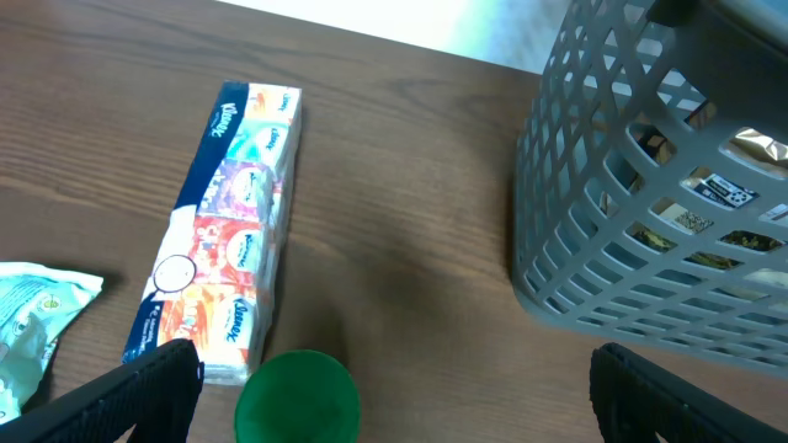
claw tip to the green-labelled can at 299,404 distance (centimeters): 14.2
